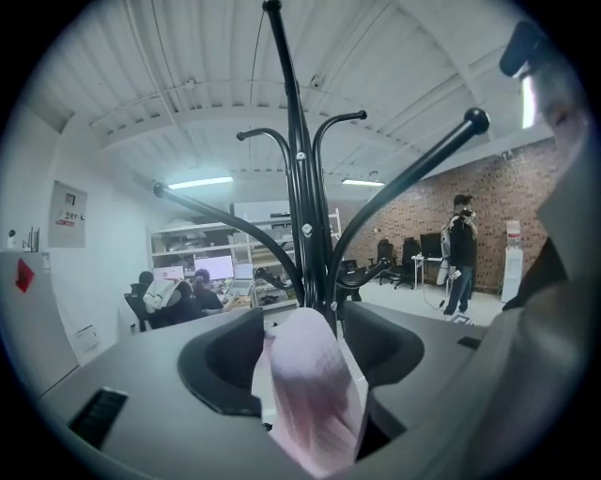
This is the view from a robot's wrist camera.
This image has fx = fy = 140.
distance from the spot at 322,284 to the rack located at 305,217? roughly 0.3 ft
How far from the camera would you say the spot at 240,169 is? roughly 8.0 ft
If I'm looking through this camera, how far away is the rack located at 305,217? roughly 0.5 ft
